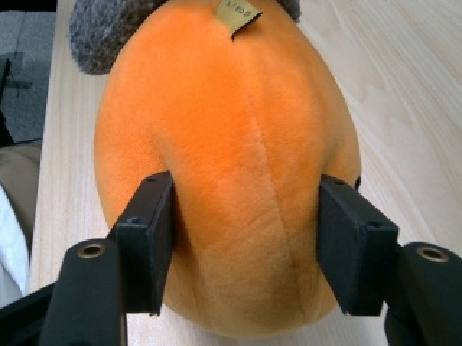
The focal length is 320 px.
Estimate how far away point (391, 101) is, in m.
0.235
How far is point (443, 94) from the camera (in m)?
0.237
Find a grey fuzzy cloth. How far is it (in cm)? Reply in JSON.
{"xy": [106, 19], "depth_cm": 14.0}
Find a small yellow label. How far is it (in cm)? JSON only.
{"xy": [230, 16], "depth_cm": 9.3}
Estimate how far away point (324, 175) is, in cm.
9.5
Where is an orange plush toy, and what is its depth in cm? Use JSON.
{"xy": [224, 113], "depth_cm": 8.6}
